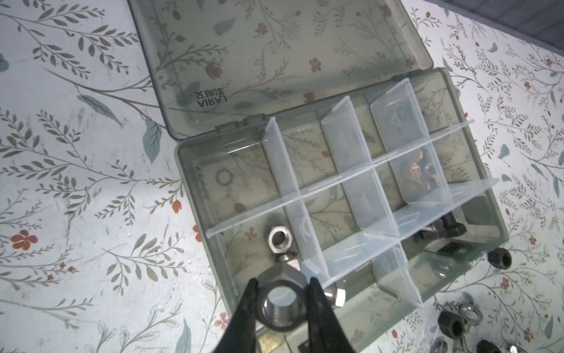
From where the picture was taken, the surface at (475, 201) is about twenty-four centimetres away.
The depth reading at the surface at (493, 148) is thirty centimetres.
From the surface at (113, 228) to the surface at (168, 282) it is six centimetres.
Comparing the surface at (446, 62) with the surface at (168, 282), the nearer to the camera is the surface at (168, 282).
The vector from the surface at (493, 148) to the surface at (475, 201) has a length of thirteen centimetres.
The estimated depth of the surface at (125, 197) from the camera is seventeen centimetres.
